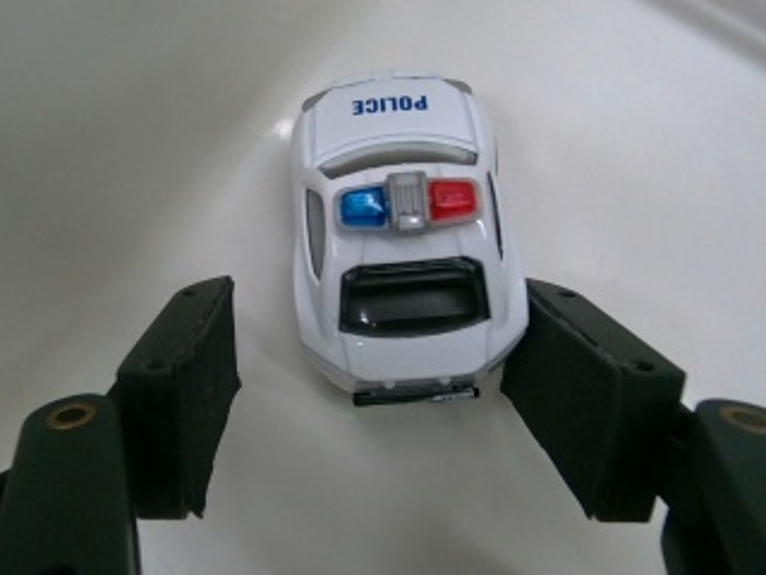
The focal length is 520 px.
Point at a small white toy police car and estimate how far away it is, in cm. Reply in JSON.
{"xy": [408, 269], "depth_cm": 8.0}
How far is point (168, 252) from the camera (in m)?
0.119
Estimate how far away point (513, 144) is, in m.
0.118
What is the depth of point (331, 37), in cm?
12.2
